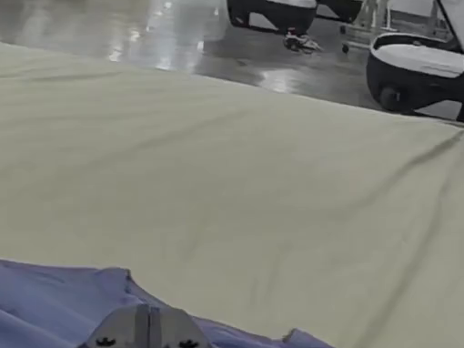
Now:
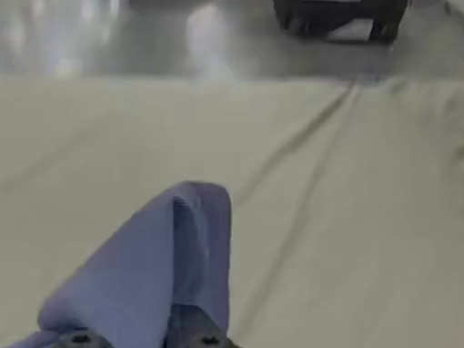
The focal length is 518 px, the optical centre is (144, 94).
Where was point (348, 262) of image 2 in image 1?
out of view
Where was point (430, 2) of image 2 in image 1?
out of view
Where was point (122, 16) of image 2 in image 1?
[215, 64]
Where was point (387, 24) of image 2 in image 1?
out of view
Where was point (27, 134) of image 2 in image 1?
[162, 110]
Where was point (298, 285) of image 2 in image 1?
[442, 266]
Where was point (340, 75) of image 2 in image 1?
hidden
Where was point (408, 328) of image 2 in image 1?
out of view
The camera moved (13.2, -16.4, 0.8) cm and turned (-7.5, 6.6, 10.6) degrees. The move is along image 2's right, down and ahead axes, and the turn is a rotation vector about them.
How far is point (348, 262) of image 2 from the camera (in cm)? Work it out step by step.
In image 1: out of view, so can't triangulate
Depth by eye: about 61.6 cm
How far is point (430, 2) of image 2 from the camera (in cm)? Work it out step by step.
In image 1: out of view, so can't triangulate
Depth by eye: about 320.6 cm
